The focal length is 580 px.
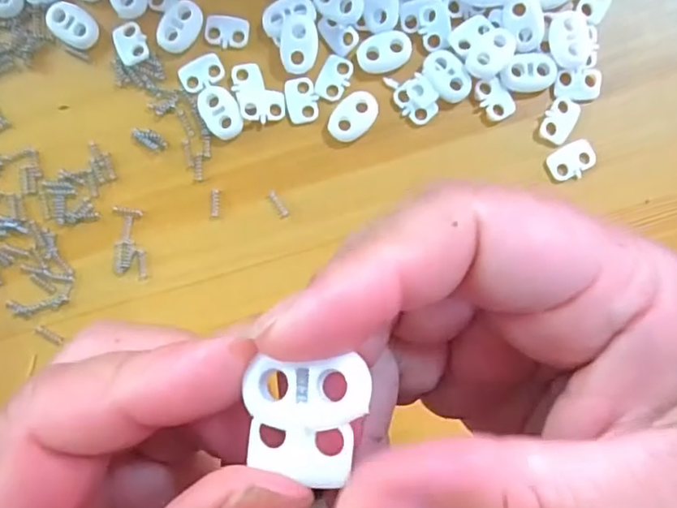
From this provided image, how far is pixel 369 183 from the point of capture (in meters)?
0.242

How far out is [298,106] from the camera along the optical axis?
24.0cm

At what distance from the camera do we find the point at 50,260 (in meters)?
0.242

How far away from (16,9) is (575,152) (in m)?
0.238

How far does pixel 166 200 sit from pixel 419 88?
114 millimetres

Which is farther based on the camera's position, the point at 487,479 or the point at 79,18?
the point at 79,18

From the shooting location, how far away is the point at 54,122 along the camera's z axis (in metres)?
0.243

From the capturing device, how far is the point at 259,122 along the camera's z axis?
0.239m

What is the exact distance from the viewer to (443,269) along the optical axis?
96 millimetres

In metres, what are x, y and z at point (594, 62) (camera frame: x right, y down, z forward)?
(0.105, -0.079, 0.237)

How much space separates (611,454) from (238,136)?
18.8cm

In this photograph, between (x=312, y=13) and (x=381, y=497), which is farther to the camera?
(x=312, y=13)

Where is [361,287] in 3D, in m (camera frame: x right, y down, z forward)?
(0.004, 0.005, 0.092)

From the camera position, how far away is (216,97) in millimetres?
236

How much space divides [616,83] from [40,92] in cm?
24.0

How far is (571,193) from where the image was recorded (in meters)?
0.238

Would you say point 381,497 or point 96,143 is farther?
point 96,143

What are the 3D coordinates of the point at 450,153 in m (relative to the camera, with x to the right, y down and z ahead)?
(0.047, -0.042, 0.242)

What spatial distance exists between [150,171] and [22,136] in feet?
0.185

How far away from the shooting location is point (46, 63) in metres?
0.243

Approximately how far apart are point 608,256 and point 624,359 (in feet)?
0.060
